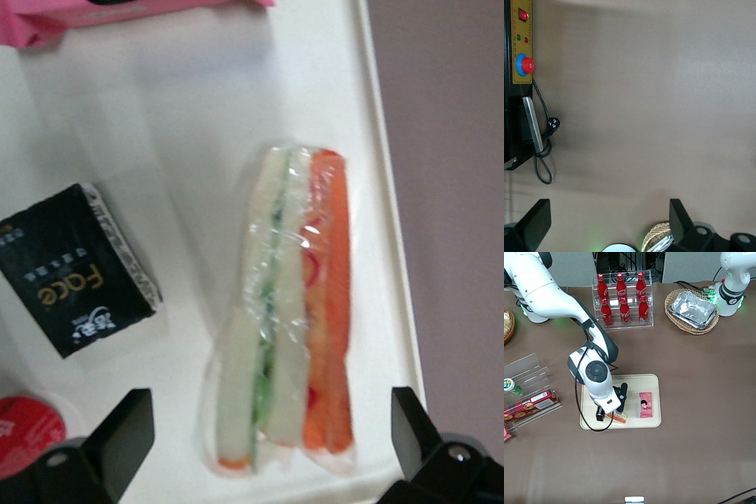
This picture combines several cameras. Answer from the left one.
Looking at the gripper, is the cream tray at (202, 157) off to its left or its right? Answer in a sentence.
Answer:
The side of the gripper that the cream tray at (202, 157) is on is the left.
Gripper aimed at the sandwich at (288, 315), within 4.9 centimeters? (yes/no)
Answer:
Yes
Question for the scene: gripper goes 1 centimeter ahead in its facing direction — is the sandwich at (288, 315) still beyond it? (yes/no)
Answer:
Yes
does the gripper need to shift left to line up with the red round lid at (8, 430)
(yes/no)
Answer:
Yes
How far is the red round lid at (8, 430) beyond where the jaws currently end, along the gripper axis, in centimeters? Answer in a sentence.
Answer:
The gripper's remaining advance to be level with the red round lid at (8, 430) is 4.3 centimeters.
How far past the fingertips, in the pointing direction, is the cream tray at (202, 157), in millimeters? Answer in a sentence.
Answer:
Depth-wise, along the approach, the cream tray at (202, 157) lies in front of the fingers by 71 millimeters.
